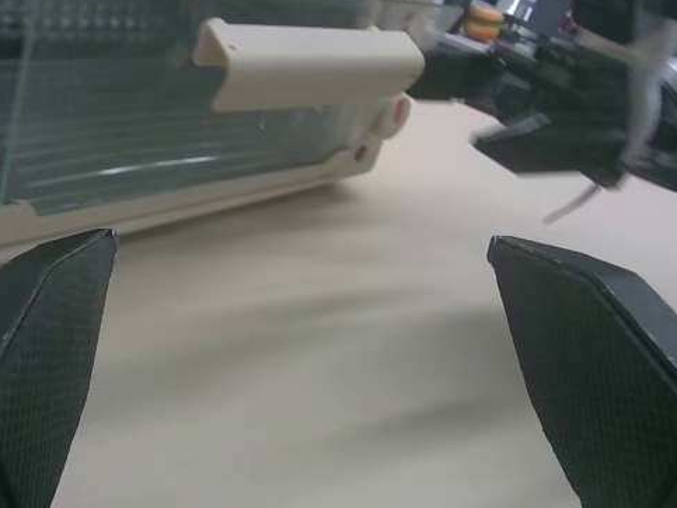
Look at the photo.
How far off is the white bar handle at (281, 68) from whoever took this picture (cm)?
roughly 23.4 centimeters

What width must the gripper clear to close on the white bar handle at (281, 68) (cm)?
roughly 3.6 centimeters

